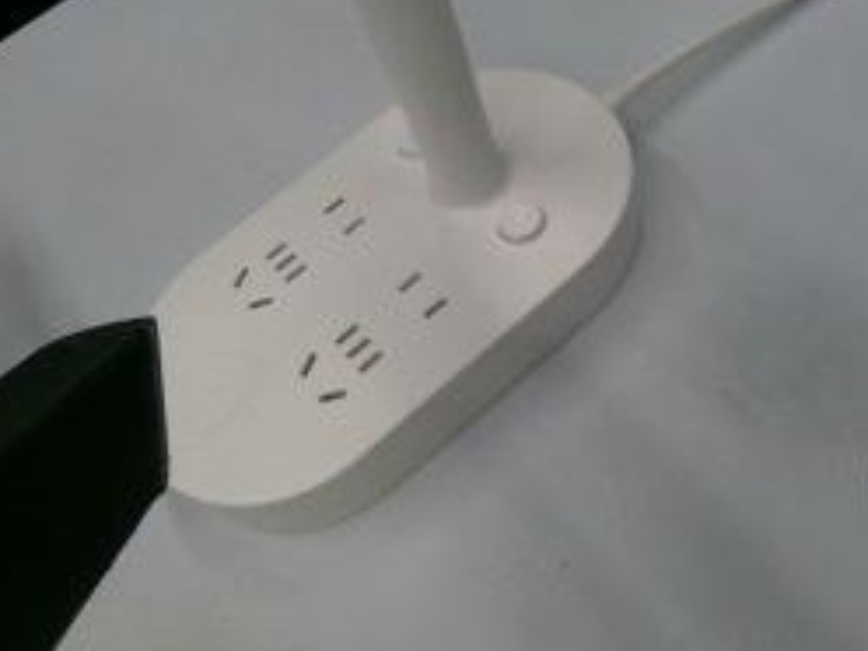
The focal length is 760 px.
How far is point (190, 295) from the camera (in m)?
0.253
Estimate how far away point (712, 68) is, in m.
0.284
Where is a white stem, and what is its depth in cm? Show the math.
Position in the image: (404, 26)
Edges: (373, 42), (453, 8)
Span in pixels = sqrt((453 - 373)^2 + (42 - 8)^2) = 87 px
Actual span ≈ 2.1 cm
Distance from the camera = focal length * actual span / span in pixels = 760 * 2.1 / 87 = 18.3 cm
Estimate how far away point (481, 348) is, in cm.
21.3
